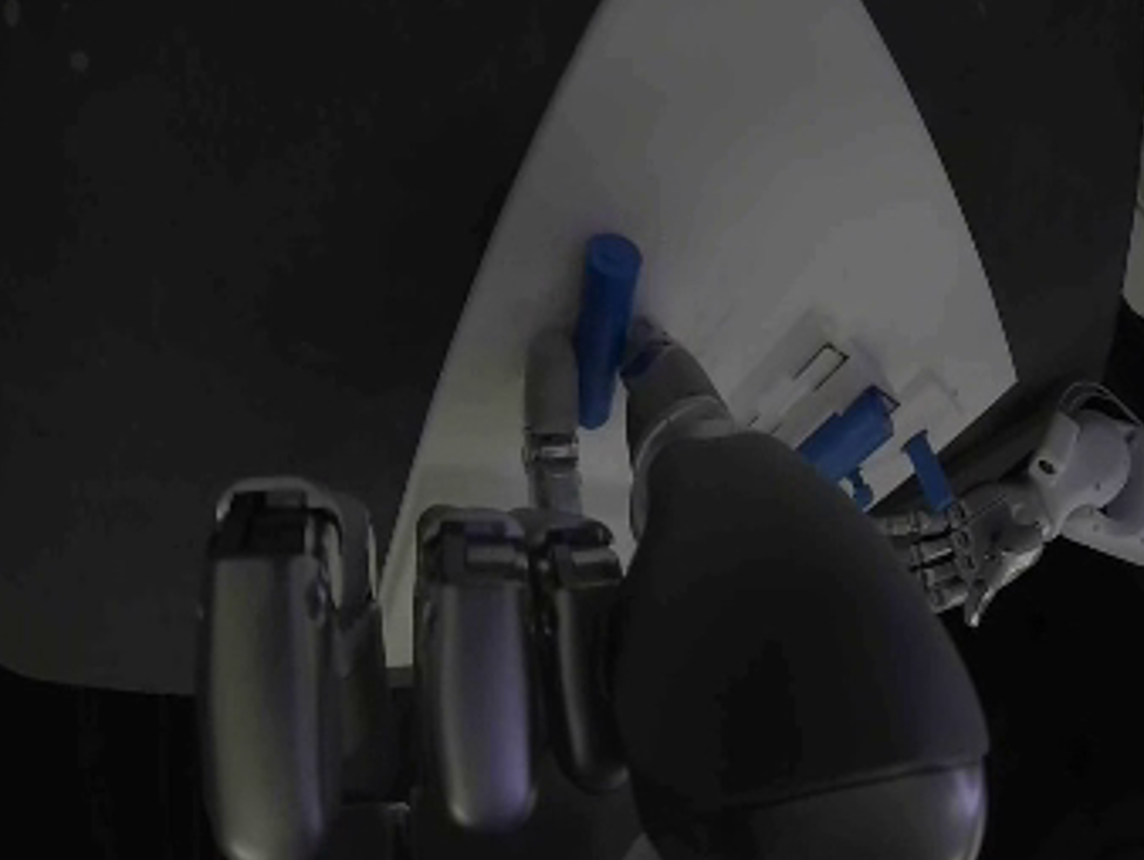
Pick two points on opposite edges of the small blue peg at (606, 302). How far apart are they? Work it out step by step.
True size: about 5.3 cm
Opposite edges: (589, 429), (616, 234)
Apparent size = sqrt((616 - 589)^2 + (429 - 234)^2) = 197 px
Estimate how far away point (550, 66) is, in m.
0.08
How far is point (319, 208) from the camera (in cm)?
8.1
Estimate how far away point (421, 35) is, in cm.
6.6
